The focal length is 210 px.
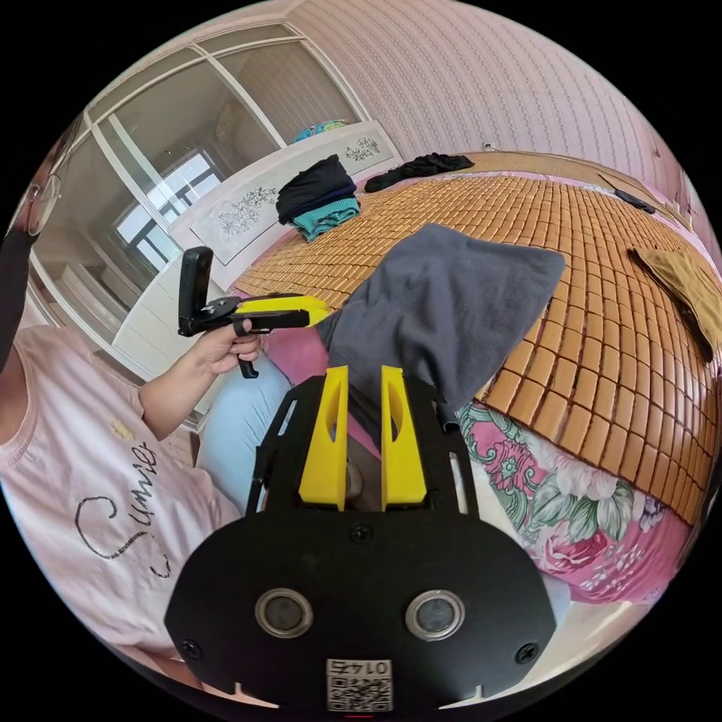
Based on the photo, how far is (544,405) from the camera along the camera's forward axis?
0.127 metres

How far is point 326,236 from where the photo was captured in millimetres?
623

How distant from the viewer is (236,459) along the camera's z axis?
32.8cm

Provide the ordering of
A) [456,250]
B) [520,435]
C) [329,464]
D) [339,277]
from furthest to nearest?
[339,277], [456,250], [520,435], [329,464]

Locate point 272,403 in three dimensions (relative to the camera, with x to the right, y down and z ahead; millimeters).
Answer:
(-181, 68, 399)

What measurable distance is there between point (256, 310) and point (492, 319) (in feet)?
0.833

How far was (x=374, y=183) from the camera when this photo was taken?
2.740 ft

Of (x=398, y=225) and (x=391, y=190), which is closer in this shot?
(x=398, y=225)

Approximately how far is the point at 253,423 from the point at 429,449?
38.4 centimetres

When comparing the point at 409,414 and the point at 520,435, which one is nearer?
the point at 409,414

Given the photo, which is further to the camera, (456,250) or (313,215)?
(313,215)

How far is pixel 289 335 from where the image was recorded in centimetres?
36.5

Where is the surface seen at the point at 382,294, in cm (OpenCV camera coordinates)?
(2.6, -9.8, 26.5)

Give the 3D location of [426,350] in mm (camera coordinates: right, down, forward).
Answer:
(58, -18, 187)

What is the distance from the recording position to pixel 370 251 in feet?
1.304

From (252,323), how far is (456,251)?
286mm

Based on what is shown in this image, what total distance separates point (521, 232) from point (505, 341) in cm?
26.5

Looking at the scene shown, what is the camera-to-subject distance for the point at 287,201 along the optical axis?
1.970 ft

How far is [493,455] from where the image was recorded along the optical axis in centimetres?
13.3

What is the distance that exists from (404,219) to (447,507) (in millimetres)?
578

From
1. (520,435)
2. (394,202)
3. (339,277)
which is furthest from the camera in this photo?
(394,202)

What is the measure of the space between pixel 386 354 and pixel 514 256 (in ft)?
0.680

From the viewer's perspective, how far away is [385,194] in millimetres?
702
